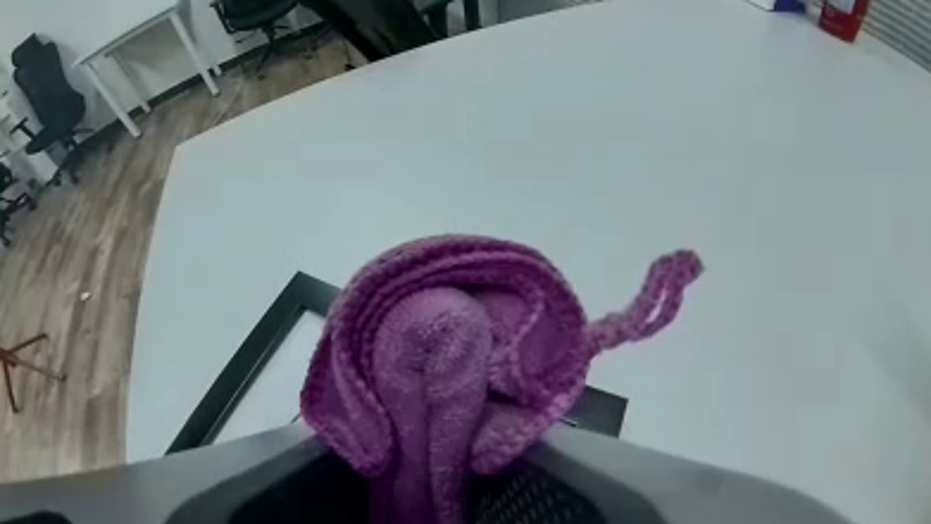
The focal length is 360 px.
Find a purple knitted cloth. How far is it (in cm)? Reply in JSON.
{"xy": [458, 346], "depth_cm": 8.2}
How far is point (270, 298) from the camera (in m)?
0.183
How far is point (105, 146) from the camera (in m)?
2.486
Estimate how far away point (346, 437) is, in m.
0.081
